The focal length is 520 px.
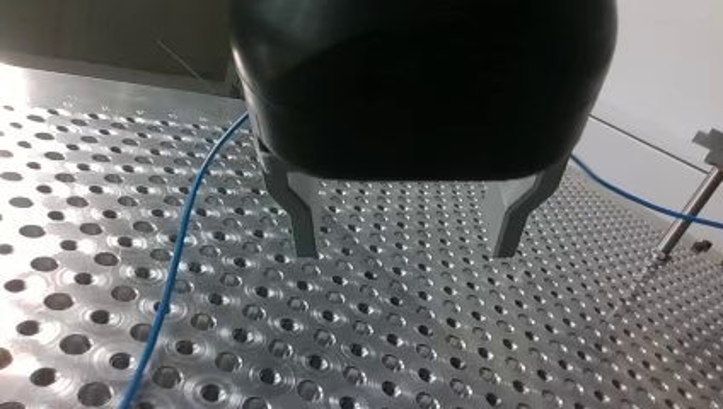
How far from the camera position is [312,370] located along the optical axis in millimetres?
181

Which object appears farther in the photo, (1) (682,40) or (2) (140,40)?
(2) (140,40)

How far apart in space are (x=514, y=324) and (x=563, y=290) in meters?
0.076

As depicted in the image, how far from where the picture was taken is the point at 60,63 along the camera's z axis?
211.5cm

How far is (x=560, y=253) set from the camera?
37.5 cm

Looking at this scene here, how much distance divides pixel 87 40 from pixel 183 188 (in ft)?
7.618

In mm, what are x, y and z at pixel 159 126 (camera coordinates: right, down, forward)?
(-124, -56, 309)

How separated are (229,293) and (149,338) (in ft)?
0.128

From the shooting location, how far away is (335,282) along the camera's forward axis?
0.240 meters

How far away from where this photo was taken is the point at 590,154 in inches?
42.98

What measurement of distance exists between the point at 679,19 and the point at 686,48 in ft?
0.214

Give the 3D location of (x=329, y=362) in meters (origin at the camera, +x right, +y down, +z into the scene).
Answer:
(-0.014, 0.051, 0.188)

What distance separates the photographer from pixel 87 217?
8.25 inches

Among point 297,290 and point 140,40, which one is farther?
point 140,40

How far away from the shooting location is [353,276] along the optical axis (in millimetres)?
244

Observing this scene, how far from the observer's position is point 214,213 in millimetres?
247

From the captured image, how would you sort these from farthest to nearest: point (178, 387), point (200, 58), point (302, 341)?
point (200, 58), point (302, 341), point (178, 387)
